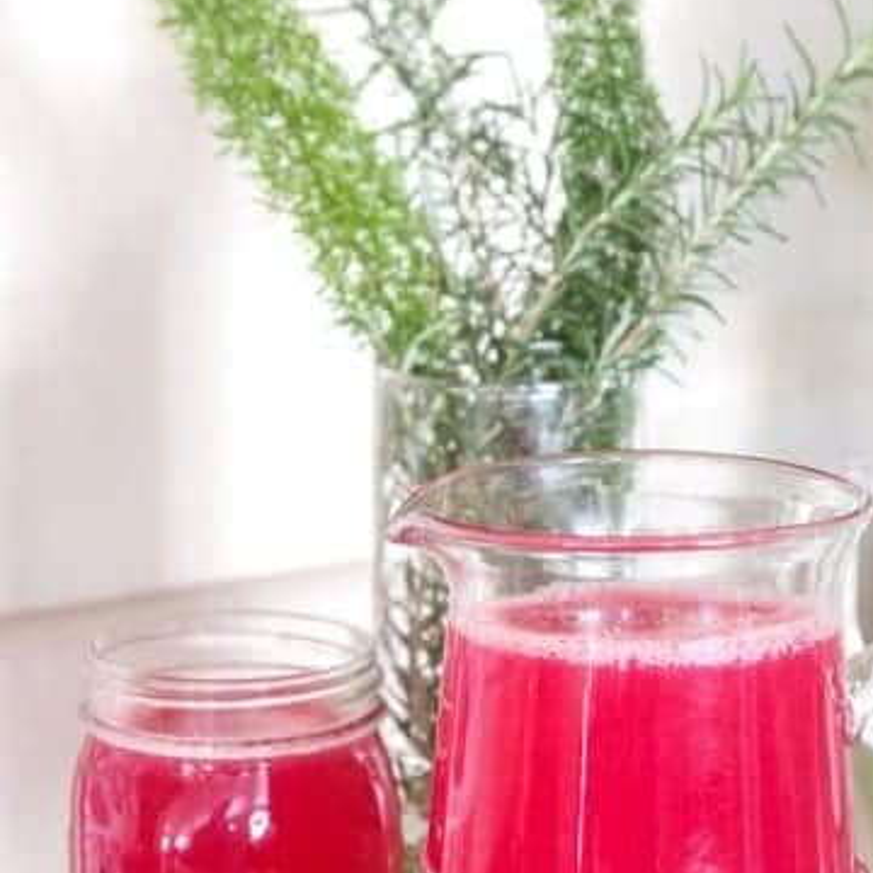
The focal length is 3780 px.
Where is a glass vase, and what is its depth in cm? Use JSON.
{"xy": [418, 588], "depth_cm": 120.0}
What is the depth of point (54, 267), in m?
1.317
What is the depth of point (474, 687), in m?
0.984
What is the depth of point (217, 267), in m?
1.369
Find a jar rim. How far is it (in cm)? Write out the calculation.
Location: (231, 668)
Opposite edges: (88, 672), (377, 663)
Apparent span = sqrt((377 - 88)^2 + (672 - 663)^2) = 289 px
Physical span ≈ 8.7 cm
Distance = focal length * physical span / apparent span = 3780 * 8.7 / 289 = 113.8 cm
